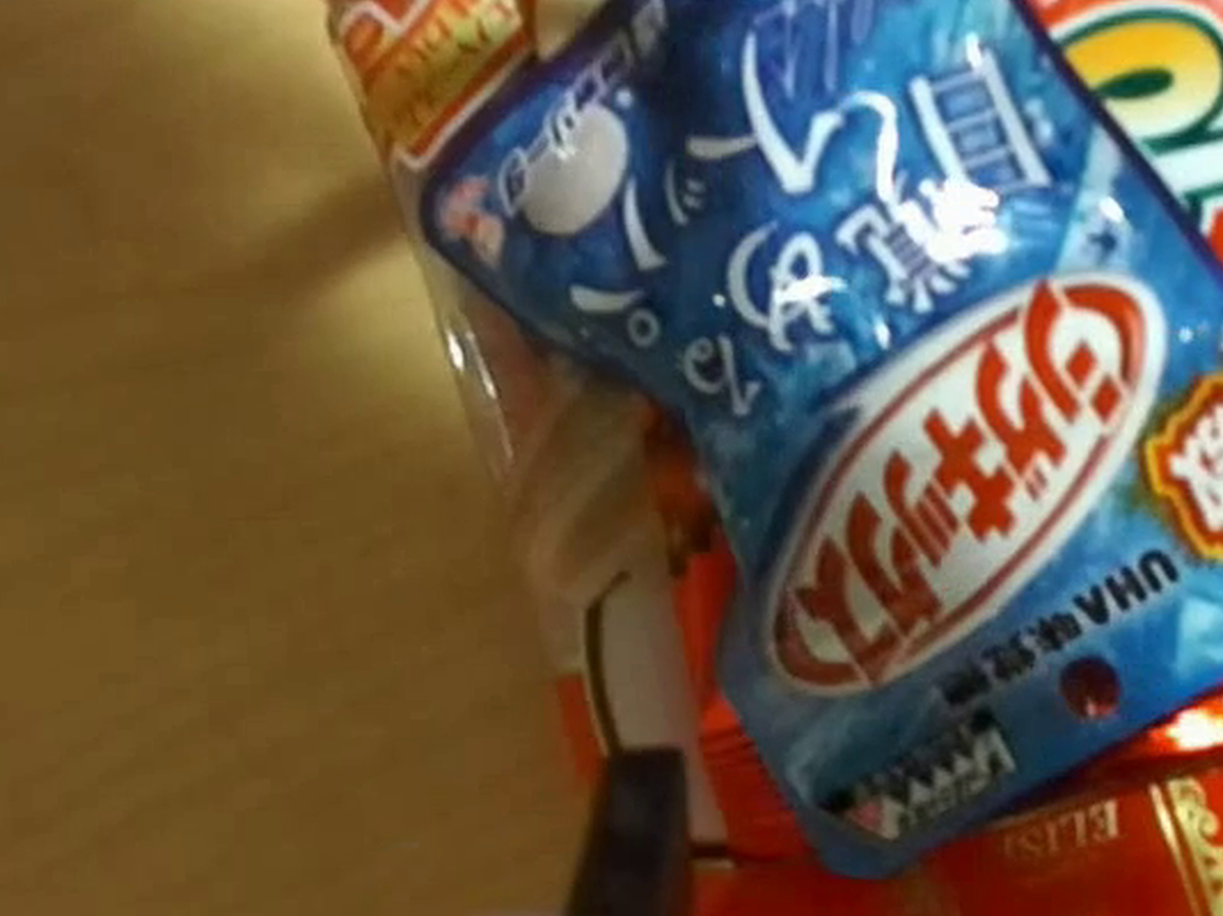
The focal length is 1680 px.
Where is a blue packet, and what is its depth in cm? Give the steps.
Position in the image: (805, 202)
Endpoints: (696, 451), (1145, 167)
Span in pixels = sqrt((1145 - 696)^2 + (451 - 167)^2) = 531 px
Physical span: about 6.8 cm
Depth = focal length * physical span / span in pixels = 1680 * 6.8 / 531 = 21.5 cm
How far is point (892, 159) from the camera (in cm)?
21.4
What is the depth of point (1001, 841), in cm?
24.5
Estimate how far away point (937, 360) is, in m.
0.214
